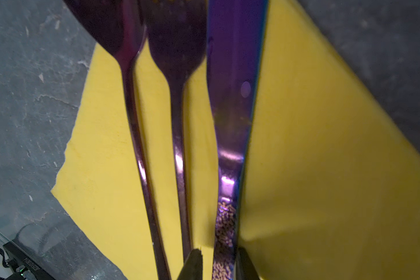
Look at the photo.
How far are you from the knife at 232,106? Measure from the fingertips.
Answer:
Roughly 7.1 centimetres.
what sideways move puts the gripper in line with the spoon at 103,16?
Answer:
4.2 centimetres to the left.
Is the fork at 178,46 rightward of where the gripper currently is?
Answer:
No.
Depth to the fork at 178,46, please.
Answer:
Roughly 7.0 centimetres.
